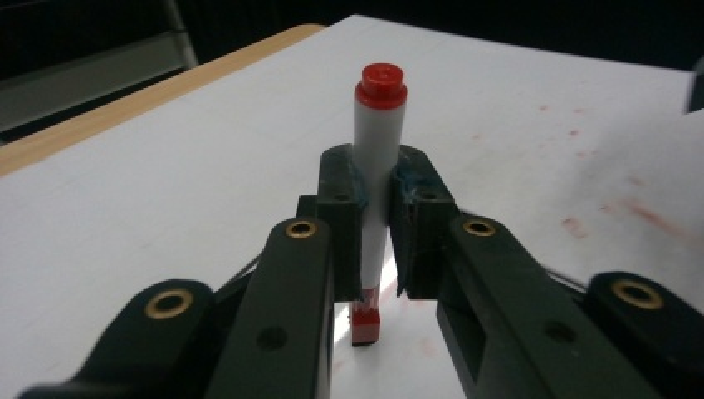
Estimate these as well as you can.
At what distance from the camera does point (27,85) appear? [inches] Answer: ~48.3 in.
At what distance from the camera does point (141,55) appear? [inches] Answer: ~57.4 in.
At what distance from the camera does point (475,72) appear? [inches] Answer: ~13.9 in.
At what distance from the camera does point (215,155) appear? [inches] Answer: ~10.7 in.
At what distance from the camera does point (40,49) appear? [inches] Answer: ~48.1 in.
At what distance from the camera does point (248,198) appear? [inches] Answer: ~9.2 in.
